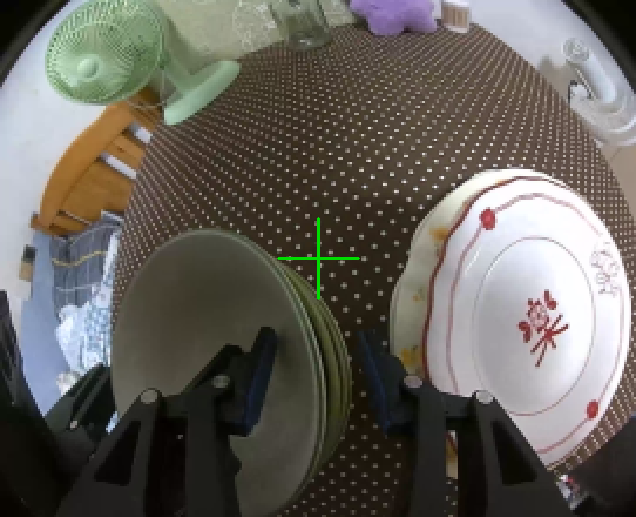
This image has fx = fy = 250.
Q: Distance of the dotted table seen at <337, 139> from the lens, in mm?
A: 203 mm
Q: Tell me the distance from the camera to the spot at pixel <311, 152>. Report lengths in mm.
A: 207 mm
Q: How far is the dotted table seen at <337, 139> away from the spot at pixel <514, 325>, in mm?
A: 206 mm
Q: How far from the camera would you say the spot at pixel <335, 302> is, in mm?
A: 169 mm
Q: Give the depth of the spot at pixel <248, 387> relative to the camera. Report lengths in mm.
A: 74 mm
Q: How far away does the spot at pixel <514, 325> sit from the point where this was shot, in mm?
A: 106 mm
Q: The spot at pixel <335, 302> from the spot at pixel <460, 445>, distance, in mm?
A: 123 mm
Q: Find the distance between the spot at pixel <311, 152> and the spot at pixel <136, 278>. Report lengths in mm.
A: 178 mm
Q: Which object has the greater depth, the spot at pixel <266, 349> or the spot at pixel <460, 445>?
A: the spot at pixel <266, 349>
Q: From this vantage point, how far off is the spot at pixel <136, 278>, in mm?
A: 106 mm
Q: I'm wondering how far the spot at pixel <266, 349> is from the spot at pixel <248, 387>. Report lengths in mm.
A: 24 mm
